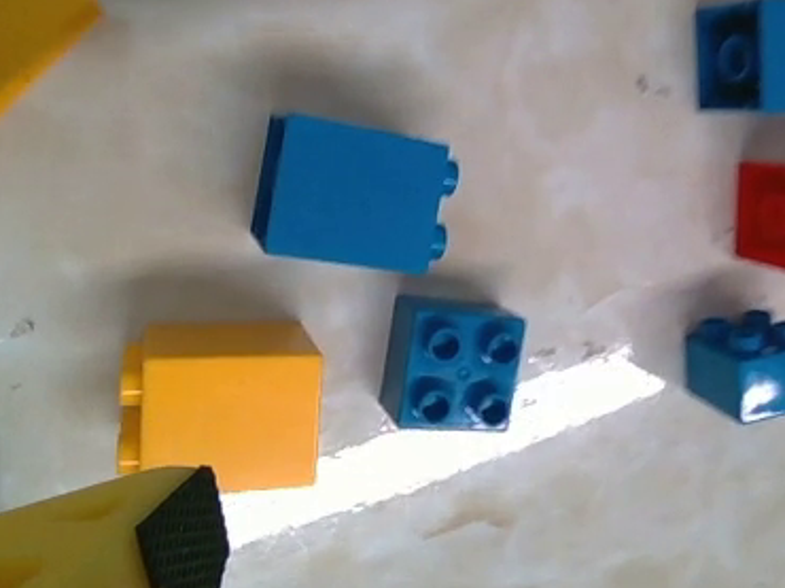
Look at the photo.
- If I want to set a napkin beside the blue two-by-two brick at x=455, y=361 on the side facing the orange-yellow cube at x=221, y=404, which side of the blue two-by-two brick at x=455, y=361 is that in the image, right or left? Answer in JSON.
- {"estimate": "left"}
- Taking the gripper as zero, is the orange-yellow cube at x=221, y=404's sideways error toward the camera's left or right? Answer in JSON.
- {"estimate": "left"}
- In top-left-origin pixel coordinates, would checking whether the y of the orange-yellow cube at x=221, y=404 is below the y of the taller blue block at x=355, y=192 numerically return true? Answer in JSON.
- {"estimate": "no"}
